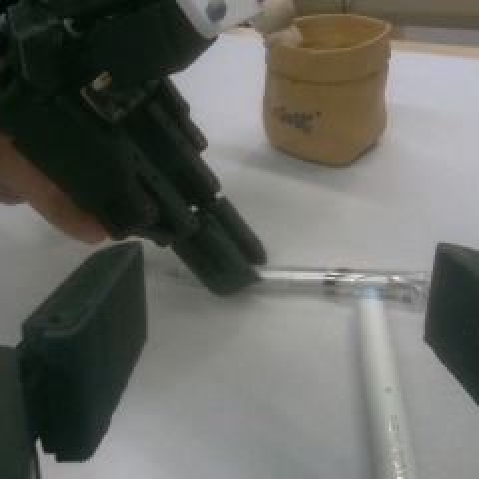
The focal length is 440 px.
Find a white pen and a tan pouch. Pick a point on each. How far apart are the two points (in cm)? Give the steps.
White pen: pixel (386, 430), depth ≈ 14.4 cm
Tan pouch: pixel (326, 114), depth ≈ 26.9 cm
Gap across the image ≈ 14.1 cm
Depth gap = 26.9 - 14.4 = 12.5 cm
Straight-line distance = √(gap across the image² + depth gap²) = √(14.1² + 12.5²) = 18.8 cm
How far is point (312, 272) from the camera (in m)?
0.22
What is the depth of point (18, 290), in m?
0.24
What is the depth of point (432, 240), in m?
0.23
